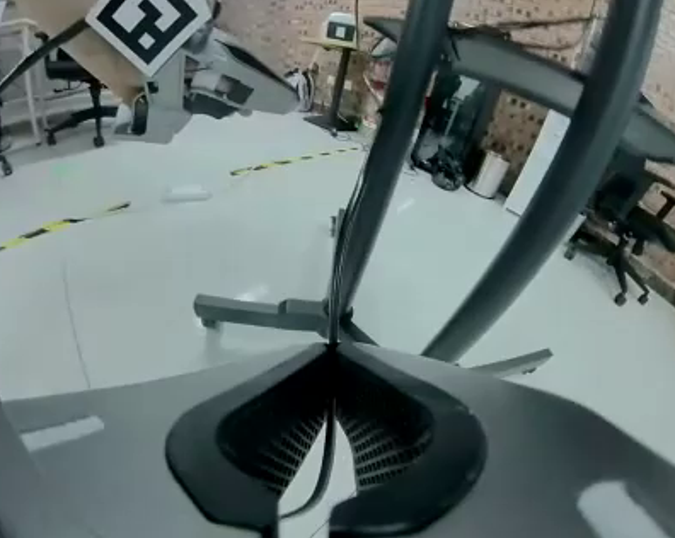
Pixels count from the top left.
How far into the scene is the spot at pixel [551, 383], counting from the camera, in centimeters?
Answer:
63.6 centimeters
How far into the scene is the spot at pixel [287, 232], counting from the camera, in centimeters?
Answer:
88.4 centimeters
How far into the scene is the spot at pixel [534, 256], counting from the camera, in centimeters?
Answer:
23.4 centimeters
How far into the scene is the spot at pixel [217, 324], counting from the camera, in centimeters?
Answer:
58.0 centimeters
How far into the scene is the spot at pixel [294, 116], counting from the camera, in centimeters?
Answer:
219.5 centimeters
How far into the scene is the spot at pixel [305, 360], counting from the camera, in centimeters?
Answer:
10.1 centimeters
